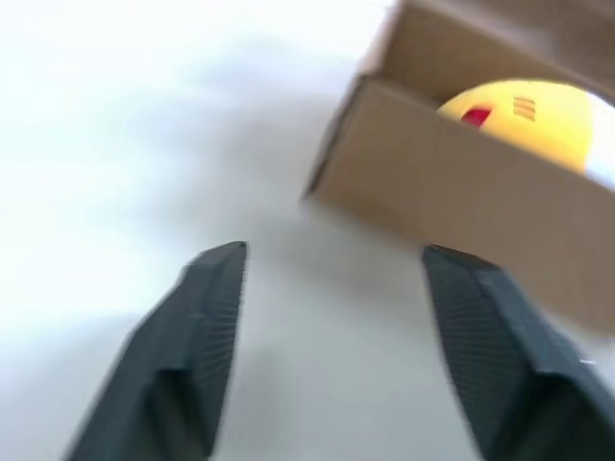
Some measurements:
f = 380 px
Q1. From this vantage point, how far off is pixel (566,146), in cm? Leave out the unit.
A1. 15.9

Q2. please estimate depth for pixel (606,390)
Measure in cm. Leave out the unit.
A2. 6.0

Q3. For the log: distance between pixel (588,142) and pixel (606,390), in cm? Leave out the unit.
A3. 13.9

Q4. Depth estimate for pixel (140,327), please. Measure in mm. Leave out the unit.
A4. 67

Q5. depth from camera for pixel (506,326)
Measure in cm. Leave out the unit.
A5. 6.2

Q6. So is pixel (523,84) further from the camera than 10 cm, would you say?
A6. yes

